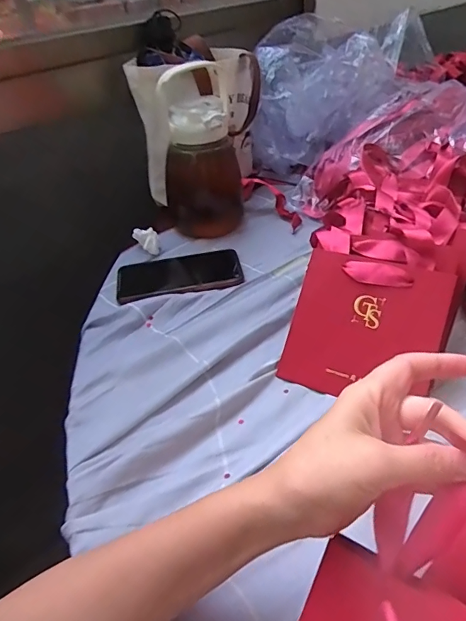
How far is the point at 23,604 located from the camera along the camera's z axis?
271 millimetres

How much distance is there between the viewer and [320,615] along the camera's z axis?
245 millimetres

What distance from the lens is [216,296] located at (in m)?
0.545

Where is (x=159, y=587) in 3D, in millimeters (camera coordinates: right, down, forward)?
(-41, 155, 252)

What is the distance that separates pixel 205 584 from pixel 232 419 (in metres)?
0.168

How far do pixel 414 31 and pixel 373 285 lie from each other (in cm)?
56.0

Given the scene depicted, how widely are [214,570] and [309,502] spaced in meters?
0.072

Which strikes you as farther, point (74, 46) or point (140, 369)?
point (74, 46)

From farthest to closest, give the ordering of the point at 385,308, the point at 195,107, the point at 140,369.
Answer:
the point at 195,107 → the point at 140,369 → the point at 385,308

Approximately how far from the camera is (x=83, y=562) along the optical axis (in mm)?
277

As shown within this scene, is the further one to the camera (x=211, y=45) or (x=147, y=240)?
(x=211, y=45)

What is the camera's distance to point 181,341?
1.615ft

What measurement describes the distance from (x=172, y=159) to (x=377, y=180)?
0.283 metres

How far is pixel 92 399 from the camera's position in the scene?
0.446 m

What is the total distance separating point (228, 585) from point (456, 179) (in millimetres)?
509

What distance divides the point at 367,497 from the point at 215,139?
0.484 m

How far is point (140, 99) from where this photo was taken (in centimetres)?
64.1

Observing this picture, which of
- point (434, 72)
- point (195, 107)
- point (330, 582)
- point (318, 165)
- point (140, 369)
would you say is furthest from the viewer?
point (434, 72)

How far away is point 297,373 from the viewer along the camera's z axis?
0.438m

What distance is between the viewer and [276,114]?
709 millimetres

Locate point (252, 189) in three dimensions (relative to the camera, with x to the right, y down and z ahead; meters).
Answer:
(0.035, -0.214, 0.763)

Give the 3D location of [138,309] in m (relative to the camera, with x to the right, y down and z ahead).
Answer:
(-0.114, -0.002, 0.526)

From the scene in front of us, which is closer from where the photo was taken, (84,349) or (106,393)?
(106,393)
